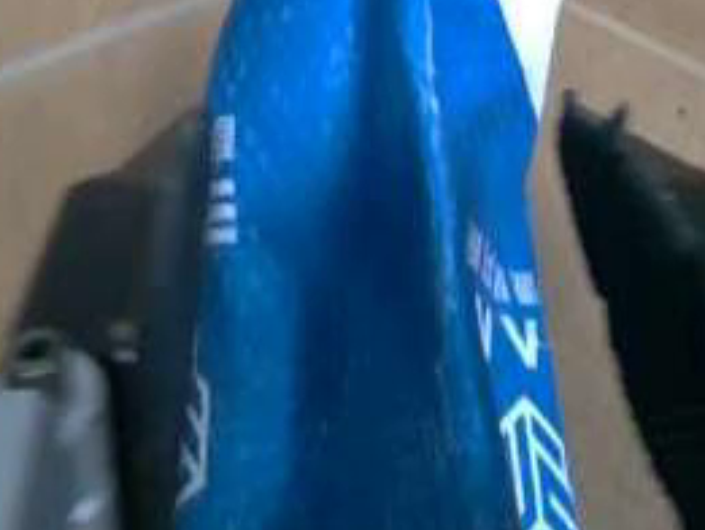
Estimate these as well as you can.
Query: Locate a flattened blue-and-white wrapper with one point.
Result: x=374, y=320
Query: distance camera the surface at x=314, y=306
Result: The surface at x=314, y=306 sits about 12.9 centimeters away.
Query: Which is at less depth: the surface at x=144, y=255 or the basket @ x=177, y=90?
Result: This photo doesn't show any basket.
